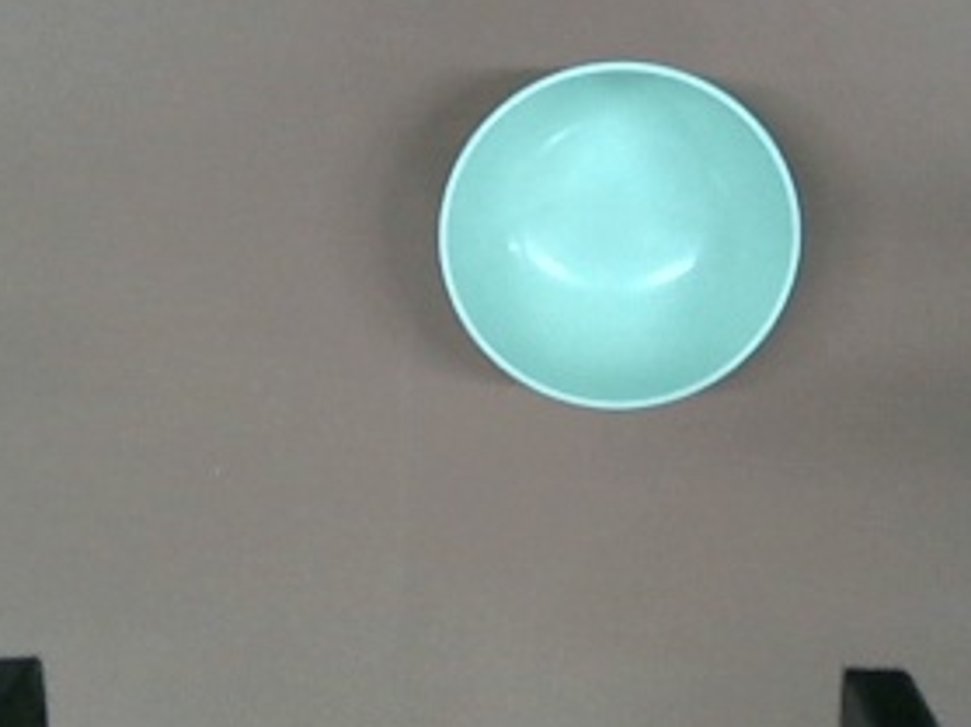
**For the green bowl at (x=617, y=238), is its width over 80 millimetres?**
Yes

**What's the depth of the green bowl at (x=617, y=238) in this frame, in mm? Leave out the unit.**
554

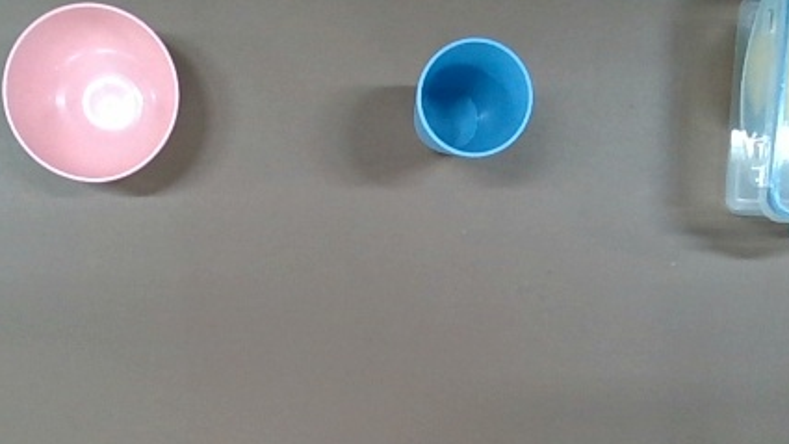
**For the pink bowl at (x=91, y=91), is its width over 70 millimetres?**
Yes

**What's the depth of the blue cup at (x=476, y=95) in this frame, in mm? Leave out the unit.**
593

